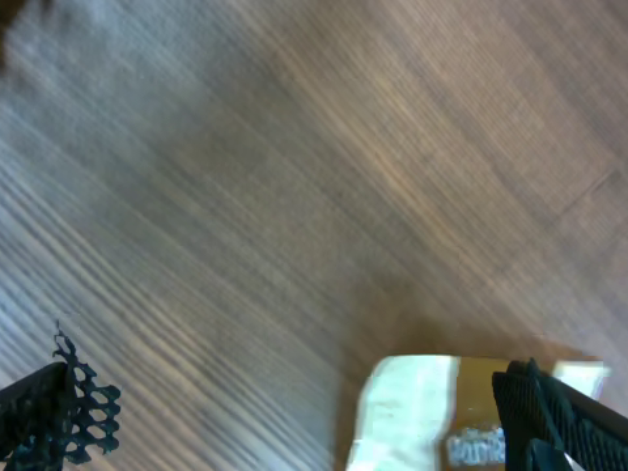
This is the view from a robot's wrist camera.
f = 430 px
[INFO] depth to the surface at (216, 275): 8.4 inches.
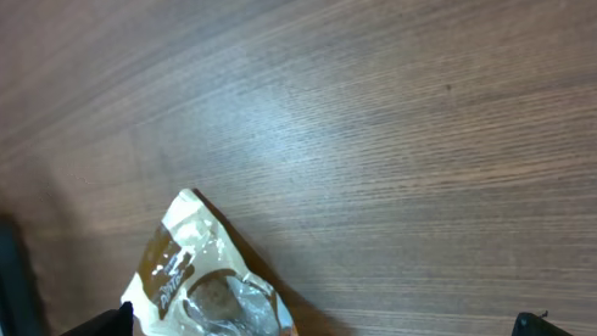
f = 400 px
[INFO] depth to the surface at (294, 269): 12.6 inches.
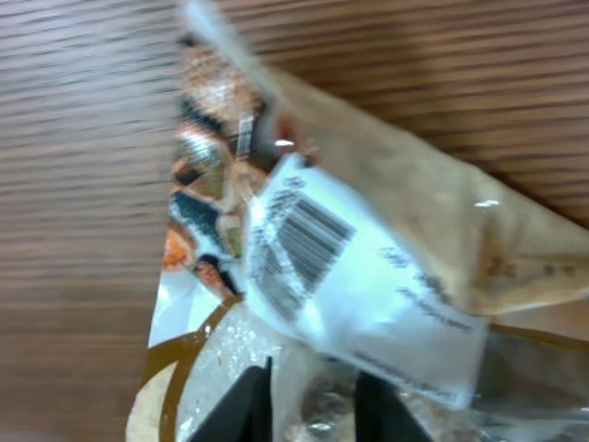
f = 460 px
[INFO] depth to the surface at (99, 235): 4.8 inches.
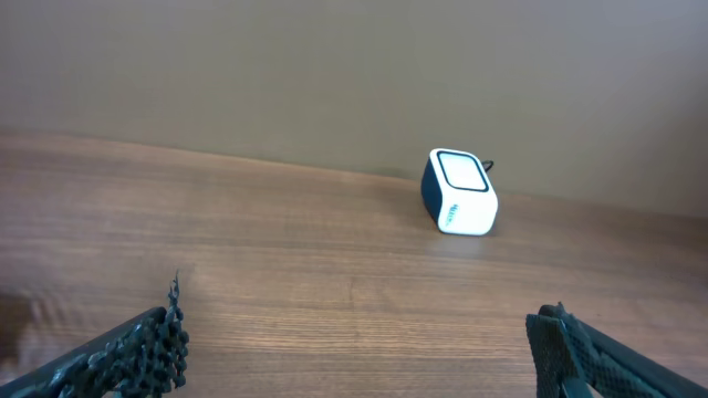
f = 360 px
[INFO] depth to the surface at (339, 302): 14.3 inches.
